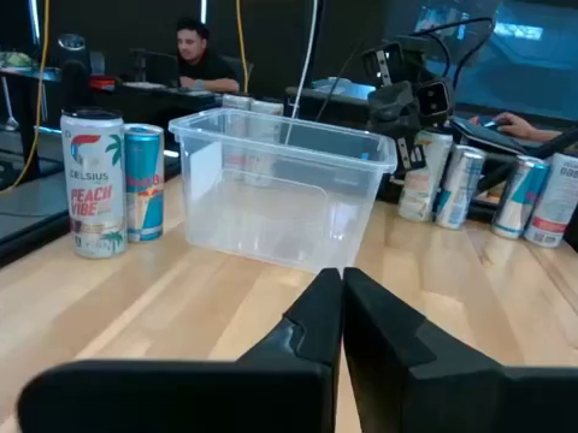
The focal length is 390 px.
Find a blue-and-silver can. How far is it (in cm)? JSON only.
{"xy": [526, 181], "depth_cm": 62.8}
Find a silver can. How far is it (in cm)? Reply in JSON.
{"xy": [467, 160], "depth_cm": 62.2}
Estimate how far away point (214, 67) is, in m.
2.672
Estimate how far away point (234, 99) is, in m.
0.681
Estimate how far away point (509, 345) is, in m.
0.391
